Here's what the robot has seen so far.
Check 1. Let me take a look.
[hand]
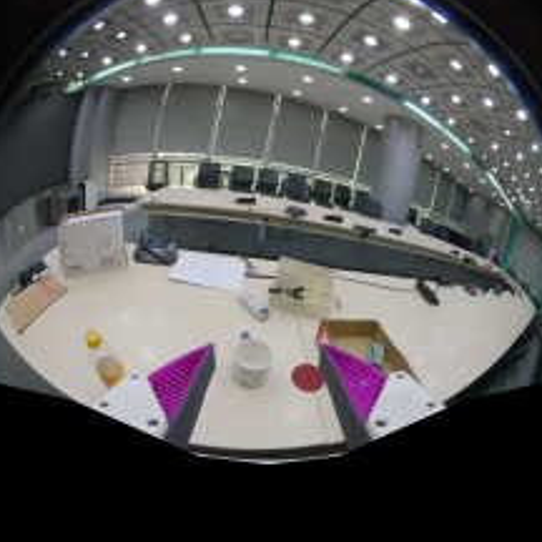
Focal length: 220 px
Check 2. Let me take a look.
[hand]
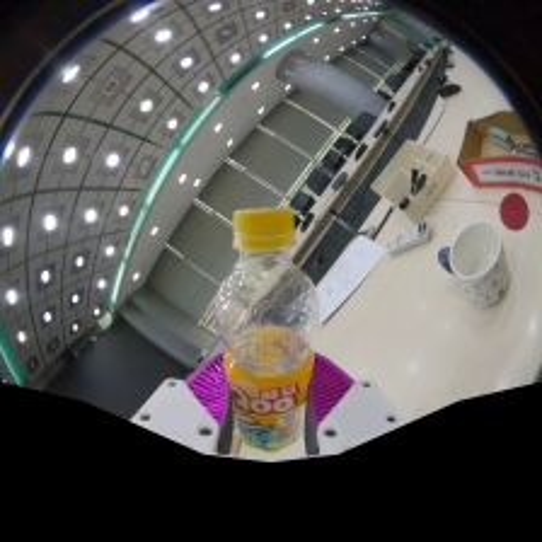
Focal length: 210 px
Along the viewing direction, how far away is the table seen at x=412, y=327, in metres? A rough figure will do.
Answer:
0.3 metres
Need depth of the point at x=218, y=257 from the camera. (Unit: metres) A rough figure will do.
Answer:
5.3 metres
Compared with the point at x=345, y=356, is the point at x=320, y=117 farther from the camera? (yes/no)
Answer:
yes
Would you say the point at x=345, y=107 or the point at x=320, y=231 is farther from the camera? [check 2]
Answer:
the point at x=345, y=107
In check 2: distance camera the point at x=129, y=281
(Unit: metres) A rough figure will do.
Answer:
4.0 metres
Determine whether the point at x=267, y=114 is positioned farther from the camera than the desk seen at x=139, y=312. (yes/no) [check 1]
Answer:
yes
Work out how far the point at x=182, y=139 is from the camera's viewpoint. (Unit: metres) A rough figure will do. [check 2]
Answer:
2.9 metres
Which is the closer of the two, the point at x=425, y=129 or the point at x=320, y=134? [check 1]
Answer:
the point at x=425, y=129
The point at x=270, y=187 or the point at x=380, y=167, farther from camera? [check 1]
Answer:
the point at x=270, y=187
